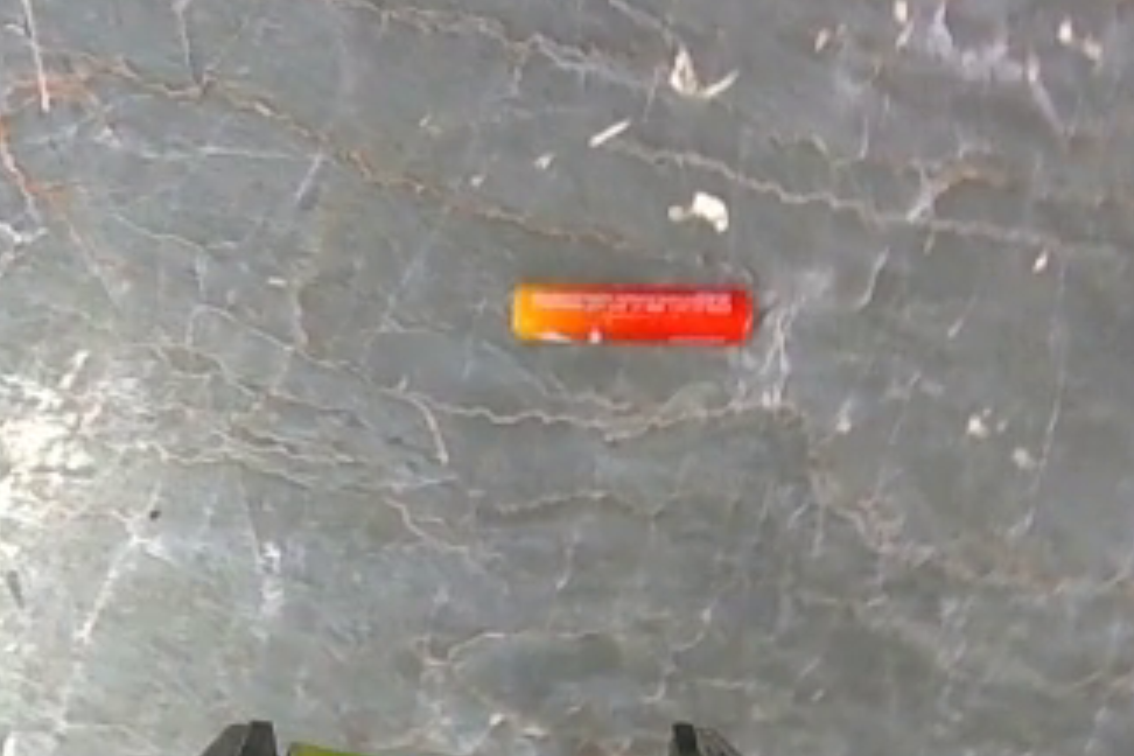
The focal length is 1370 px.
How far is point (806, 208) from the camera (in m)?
0.253
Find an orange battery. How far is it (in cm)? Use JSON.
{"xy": [575, 313], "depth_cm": 24.4}
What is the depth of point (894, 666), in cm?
25.8
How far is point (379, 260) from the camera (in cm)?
25.1
